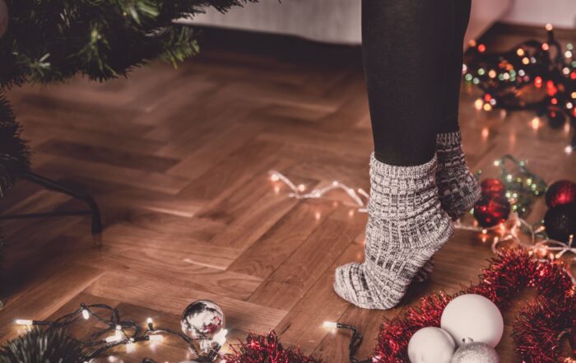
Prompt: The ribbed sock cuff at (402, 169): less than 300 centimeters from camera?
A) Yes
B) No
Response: A

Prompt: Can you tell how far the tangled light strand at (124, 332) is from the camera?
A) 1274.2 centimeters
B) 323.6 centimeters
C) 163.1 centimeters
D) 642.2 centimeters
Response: C

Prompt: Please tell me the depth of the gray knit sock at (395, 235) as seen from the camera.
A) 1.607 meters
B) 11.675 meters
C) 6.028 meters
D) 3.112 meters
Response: A

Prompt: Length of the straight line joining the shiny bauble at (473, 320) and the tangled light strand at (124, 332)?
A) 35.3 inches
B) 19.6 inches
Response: B

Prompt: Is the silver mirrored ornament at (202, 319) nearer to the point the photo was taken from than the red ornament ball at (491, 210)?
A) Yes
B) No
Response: A

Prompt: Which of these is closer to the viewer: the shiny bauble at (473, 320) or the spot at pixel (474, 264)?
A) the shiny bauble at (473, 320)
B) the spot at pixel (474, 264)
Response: A

